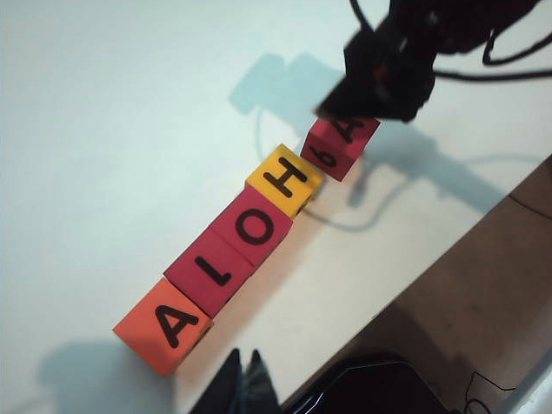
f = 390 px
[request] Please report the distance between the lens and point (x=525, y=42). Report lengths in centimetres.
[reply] 50.3 cm.
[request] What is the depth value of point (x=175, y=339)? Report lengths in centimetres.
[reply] 29.0 cm.
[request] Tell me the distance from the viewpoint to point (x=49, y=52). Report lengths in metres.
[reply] 0.418 m.
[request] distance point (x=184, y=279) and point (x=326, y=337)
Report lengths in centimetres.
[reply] 13.8 cm.
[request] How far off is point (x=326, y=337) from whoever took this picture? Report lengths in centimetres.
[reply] 35.1 cm.
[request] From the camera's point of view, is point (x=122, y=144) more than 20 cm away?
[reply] Yes.
